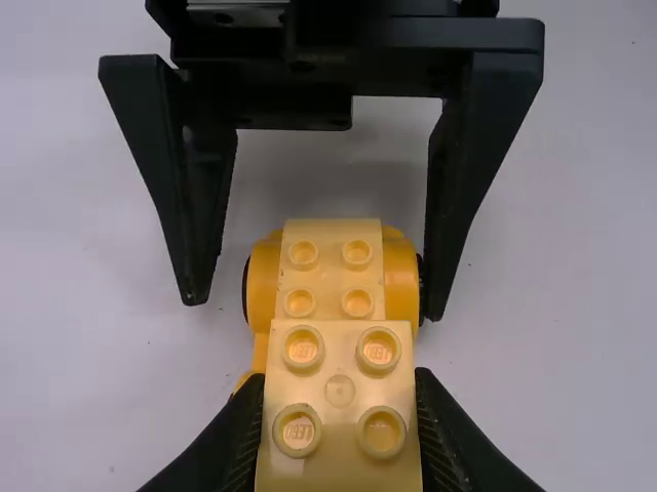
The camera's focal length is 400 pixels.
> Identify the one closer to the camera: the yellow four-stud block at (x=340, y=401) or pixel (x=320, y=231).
The yellow four-stud block at (x=340, y=401) is in front.
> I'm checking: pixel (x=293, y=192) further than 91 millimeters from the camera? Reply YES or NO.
YES.
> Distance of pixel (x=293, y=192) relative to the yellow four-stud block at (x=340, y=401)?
About 11.8 centimeters apart.
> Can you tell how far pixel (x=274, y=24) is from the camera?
Maybe 11.8 centimeters.
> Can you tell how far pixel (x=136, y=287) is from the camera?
I'd say 16.5 centimeters.
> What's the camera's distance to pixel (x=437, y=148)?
Pixel (x=437, y=148) sits about 14.4 centimeters away.
